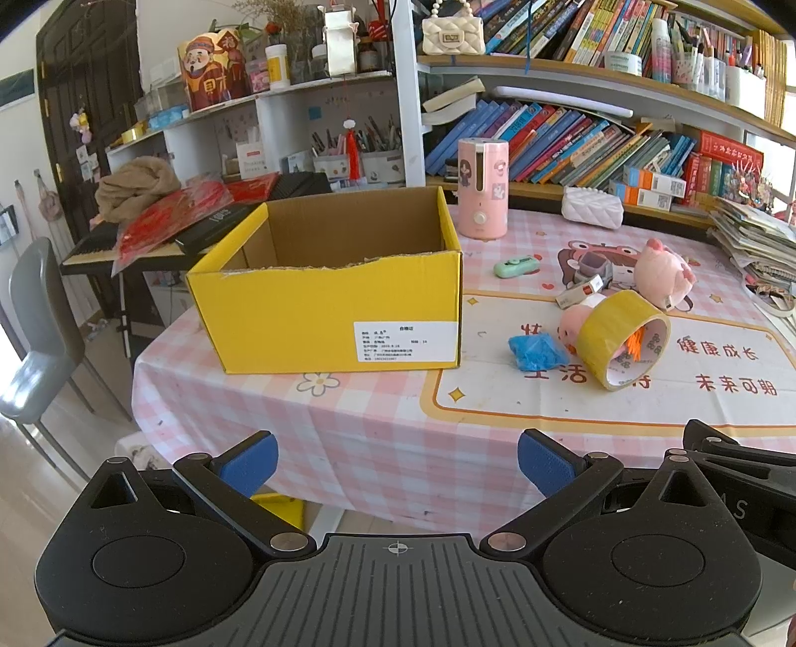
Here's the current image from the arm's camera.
Question: Suppose the frame gets spun around a half turn. Would the white quilted purse near (x=457, y=34) then be to the right or left of the pink toy near (x=664, y=277)?
Answer: right

Question: Which one would be too big for the other's tight-fitting case, the yellow cardboard box near (x=344, y=281) or the blue plastic bag near (x=540, y=351)?
Answer: the yellow cardboard box

Question: If a loop walks image rows from top to bottom, which of the white quilted purse near (x=457, y=34) or the pink toy near (x=664, y=277) does it hit last?
Answer: the pink toy

Question: For a product photo, which of the blue plastic bag near (x=540, y=351) or the yellow cardboard box near (x=344, y=281) would fit in the smaller light tent?
Answer: the blue plastic bag

